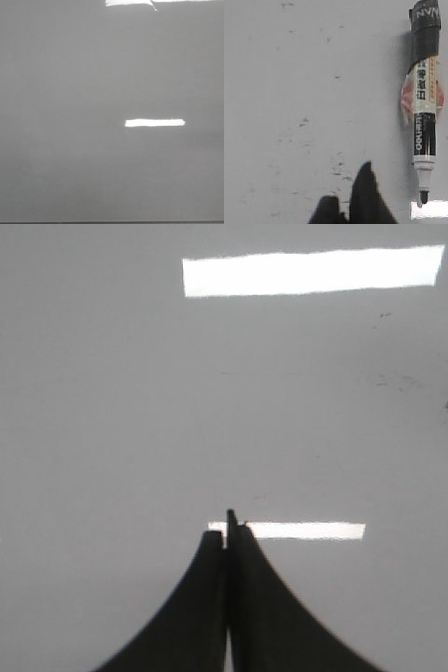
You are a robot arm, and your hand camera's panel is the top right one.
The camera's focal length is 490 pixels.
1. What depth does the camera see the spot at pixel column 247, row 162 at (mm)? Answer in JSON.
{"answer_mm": 343}
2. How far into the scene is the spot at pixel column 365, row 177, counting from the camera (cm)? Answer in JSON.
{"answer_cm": 33.3}
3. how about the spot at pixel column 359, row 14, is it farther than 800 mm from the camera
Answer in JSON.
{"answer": false}
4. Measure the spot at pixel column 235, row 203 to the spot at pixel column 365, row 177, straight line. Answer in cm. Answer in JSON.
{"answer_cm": 9.1}
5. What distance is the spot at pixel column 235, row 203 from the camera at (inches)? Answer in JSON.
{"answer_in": 13.3}
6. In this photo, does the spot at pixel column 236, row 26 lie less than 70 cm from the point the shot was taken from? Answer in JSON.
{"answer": true}
